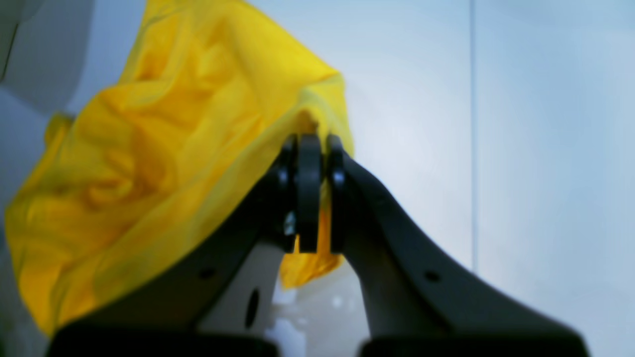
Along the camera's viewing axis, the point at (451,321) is 5cm out.
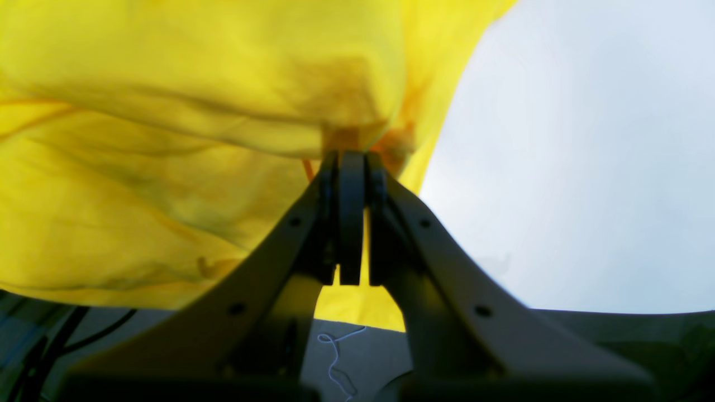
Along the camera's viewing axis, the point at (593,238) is 19cm out.
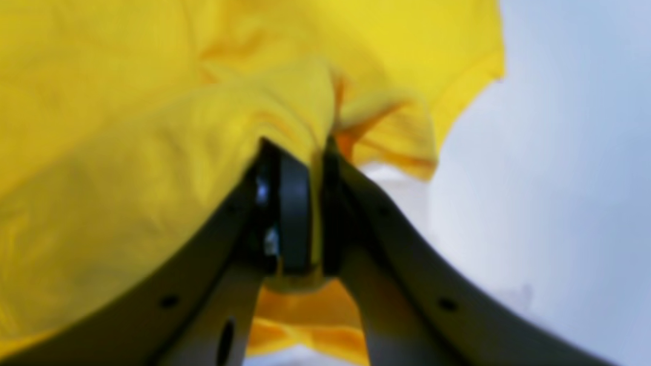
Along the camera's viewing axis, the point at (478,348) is 5cm out.
